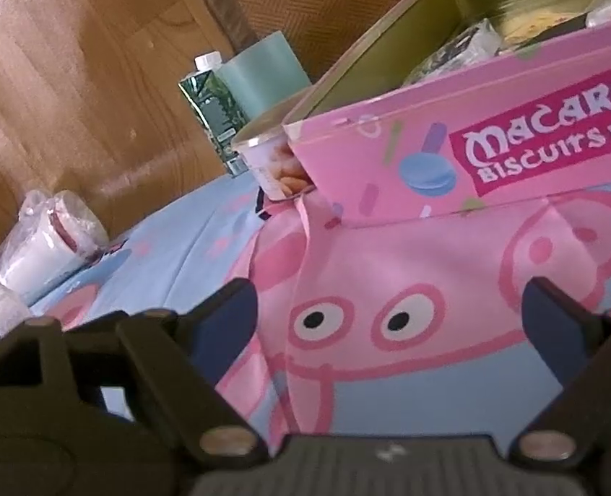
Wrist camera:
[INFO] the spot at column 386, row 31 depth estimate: 379 millimetres.
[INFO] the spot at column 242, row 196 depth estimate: 477 millimetres.
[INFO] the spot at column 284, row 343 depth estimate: 247 millimetres.
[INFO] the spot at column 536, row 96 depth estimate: 190 millimetres.
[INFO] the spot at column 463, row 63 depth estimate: 312 millimetres.
